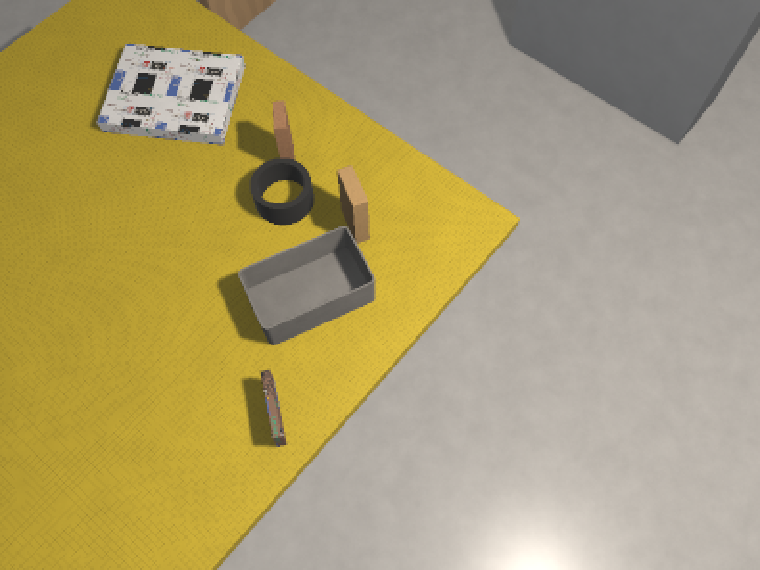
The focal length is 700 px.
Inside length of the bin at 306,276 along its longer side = 17.3 cm
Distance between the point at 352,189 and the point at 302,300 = 18.7 cm
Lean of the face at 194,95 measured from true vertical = 90°
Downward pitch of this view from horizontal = 64°
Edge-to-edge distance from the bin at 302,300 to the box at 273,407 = 5.7 cm
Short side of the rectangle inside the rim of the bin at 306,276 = 10.1 cm
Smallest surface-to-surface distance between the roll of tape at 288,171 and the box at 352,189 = 4.8 cm
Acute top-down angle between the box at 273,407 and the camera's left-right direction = 76°
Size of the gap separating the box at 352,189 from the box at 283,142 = 11.1 cm
